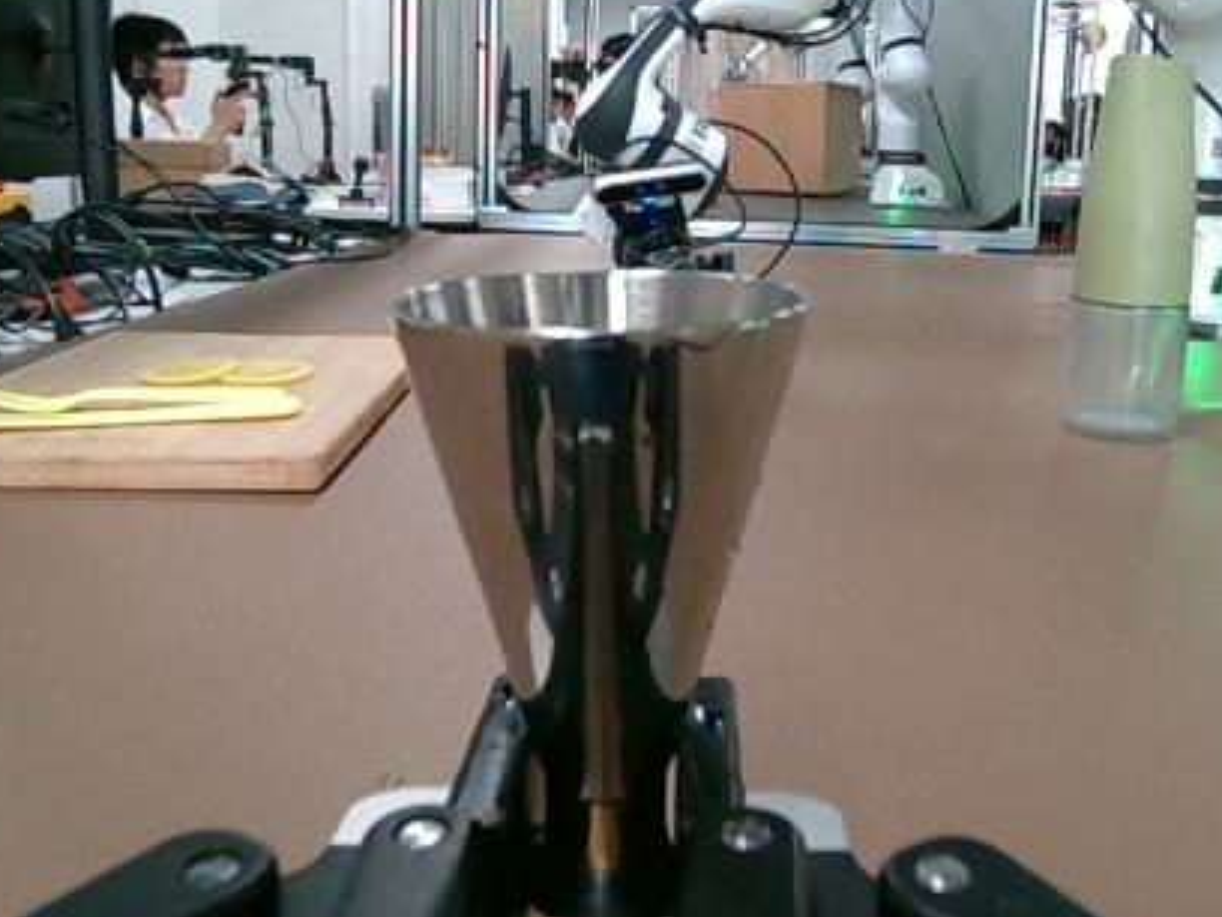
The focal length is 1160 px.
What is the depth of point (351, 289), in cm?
125.9
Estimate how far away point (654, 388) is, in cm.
11.2
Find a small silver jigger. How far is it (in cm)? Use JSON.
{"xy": [597, 406], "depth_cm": 11.1}
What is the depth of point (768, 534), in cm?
52.4
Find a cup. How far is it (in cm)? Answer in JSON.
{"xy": [1136, 211], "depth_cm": 70.1}
